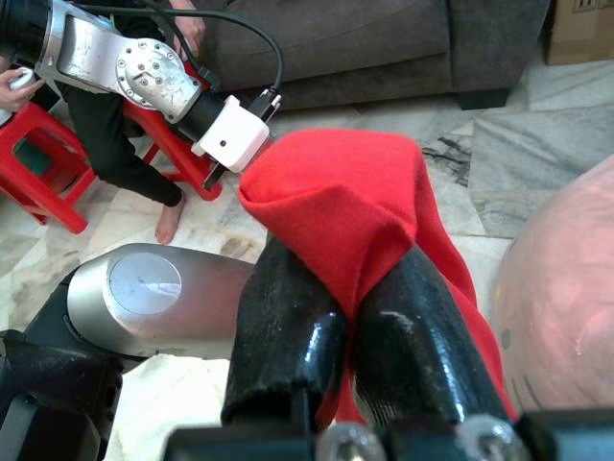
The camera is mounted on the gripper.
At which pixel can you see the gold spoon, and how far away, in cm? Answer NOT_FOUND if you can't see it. NOT_FOUND
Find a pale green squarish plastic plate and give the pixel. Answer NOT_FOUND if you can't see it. NOT_FOUND
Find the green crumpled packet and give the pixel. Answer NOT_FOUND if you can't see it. NOT_FOUND
